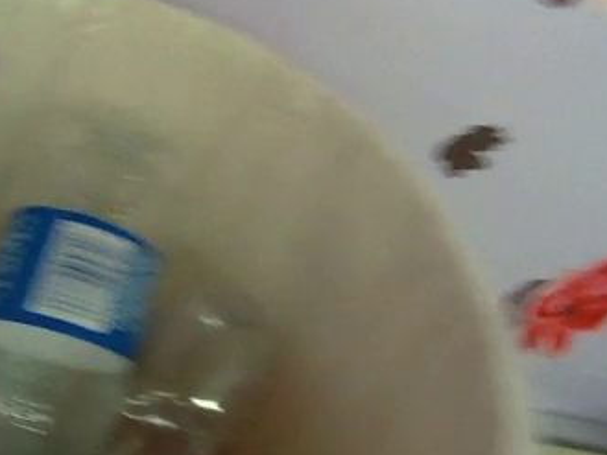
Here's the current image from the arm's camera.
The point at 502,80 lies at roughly 38 centimeters from the camera.
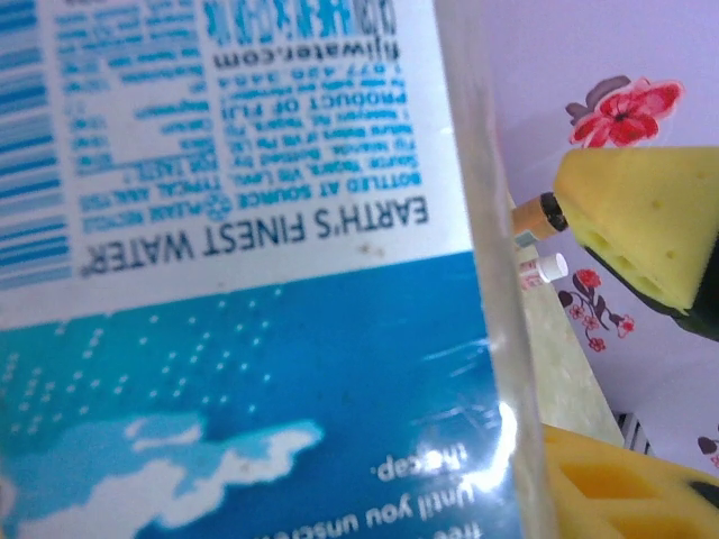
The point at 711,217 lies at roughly 14 centimeters from the camera.
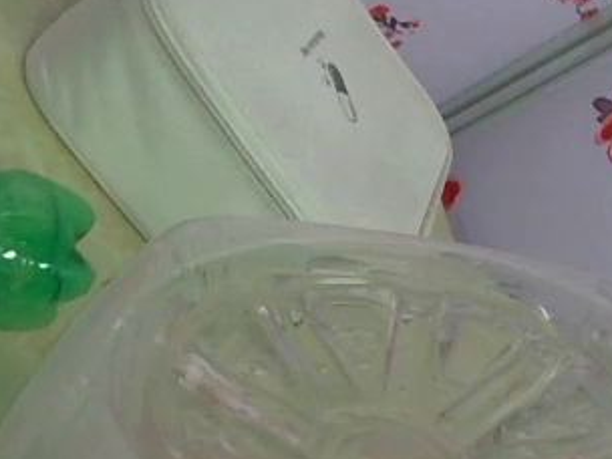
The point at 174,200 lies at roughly 41 centimeters from the camera.
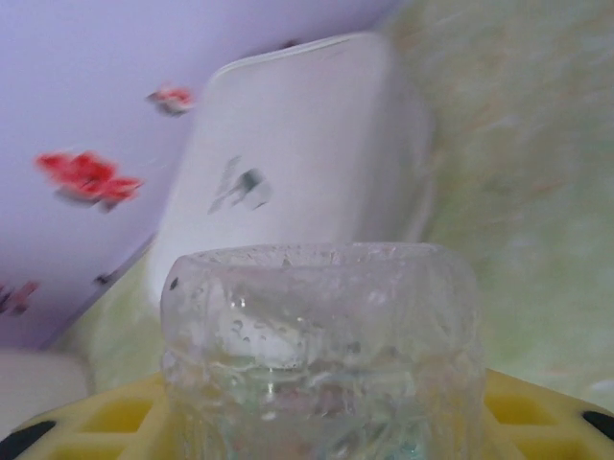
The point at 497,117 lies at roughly 29 centimeters from the camera.
